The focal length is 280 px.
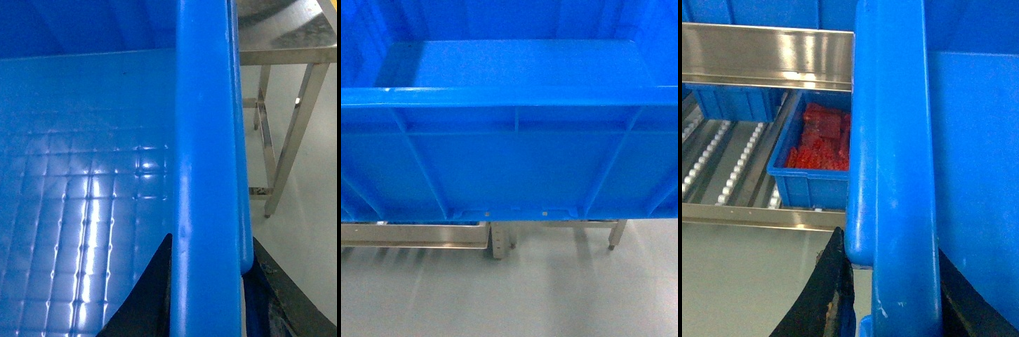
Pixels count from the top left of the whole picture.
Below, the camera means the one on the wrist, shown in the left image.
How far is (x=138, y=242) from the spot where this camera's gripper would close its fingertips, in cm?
12.7

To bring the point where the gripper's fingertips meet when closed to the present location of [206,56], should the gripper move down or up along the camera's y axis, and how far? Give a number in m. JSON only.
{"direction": "up", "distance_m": 0.057}

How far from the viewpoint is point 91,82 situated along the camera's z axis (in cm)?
27.9

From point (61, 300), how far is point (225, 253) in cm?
19.0

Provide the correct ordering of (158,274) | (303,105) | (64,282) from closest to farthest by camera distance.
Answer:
(158,274)
(64,282)
(303,105)

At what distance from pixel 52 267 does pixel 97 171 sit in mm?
85

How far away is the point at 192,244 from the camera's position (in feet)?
0.217

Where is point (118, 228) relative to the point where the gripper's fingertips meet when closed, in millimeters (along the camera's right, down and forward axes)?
(-53, 23, 123)

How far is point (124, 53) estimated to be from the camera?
0.930 feet

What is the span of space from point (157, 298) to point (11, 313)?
8.21 inches

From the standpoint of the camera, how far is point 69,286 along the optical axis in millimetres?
213

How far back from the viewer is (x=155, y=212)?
226 millimetres

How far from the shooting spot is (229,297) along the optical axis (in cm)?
6.2

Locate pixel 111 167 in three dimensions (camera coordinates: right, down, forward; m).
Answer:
(-0.049, 0.000, 0.245)

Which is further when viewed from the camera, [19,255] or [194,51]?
[19,255]

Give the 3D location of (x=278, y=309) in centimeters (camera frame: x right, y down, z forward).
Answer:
(2.6, 3.3, 6.3)

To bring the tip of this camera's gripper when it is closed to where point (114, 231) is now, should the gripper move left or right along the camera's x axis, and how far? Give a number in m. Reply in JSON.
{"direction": "left", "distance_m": 0.056}

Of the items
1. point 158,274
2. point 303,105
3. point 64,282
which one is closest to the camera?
point 158,274

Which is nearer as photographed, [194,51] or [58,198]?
[194,51]

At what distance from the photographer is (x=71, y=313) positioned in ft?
0.669

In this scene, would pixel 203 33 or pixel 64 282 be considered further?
pixel 64 282

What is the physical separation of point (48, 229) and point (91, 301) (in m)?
0.070

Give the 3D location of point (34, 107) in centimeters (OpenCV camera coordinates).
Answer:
(-13.0, -5.9, 27.9)

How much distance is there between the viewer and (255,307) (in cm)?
7.6

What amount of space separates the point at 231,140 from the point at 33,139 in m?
0.243

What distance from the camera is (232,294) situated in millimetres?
63
